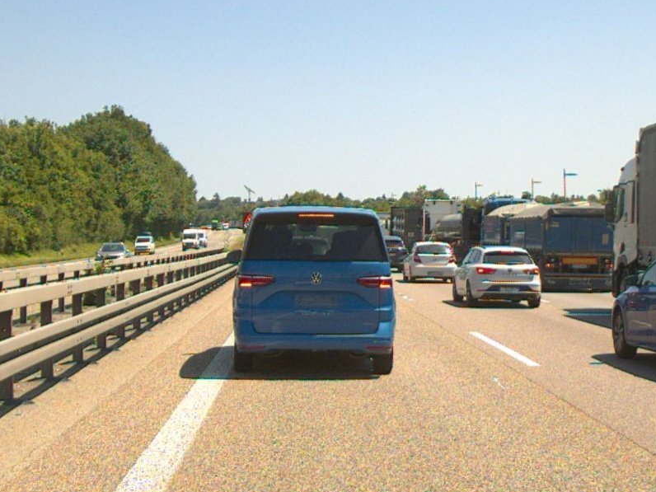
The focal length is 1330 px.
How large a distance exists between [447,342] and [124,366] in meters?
6.22

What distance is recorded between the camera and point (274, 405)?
41.7 feet

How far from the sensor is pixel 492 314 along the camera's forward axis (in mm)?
29220

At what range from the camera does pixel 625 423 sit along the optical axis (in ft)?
38.1

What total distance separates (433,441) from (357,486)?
2072 millimetres

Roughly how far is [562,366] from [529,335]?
5.59 meters

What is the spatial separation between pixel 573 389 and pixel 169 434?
5.36 metres

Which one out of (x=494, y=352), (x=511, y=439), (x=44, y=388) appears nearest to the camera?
(x=511, y=439)

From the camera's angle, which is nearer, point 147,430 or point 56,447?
point 56,447

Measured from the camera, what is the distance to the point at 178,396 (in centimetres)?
1330

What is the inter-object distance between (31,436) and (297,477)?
2.92 metres

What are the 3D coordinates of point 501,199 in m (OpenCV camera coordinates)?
(7.34, -1.89, 56.35)

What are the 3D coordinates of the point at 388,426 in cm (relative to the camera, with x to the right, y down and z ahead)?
(51, 146, 1128)

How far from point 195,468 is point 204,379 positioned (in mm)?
6000

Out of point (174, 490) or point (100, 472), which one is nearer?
point (174, 490)

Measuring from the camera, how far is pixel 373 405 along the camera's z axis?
1280cm

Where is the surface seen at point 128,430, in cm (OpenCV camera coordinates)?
(-164, 143, 1087)

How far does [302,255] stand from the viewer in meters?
14.7

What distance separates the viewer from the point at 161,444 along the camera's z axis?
10231mm

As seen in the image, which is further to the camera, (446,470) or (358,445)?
(358,445)

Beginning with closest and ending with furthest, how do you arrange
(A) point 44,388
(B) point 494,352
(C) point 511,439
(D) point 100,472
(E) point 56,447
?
(D) point 100,472, (E) point 56,447, (C) point 511,439, (A) point 44,388, (B) point 494,352

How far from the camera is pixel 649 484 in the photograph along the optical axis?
8.70 meters

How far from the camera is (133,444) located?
1015 centimetres
